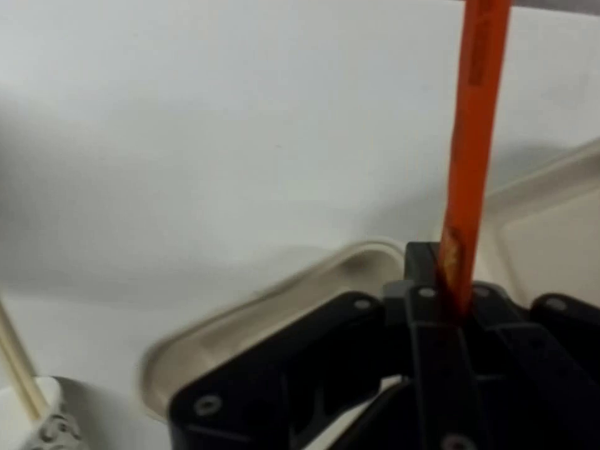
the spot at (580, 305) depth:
0.113 meters
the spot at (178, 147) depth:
0.257 meters
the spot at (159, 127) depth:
0.255 meters
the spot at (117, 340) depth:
0.301 meters
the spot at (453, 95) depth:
0.233 meters
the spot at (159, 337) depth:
0.297 meters
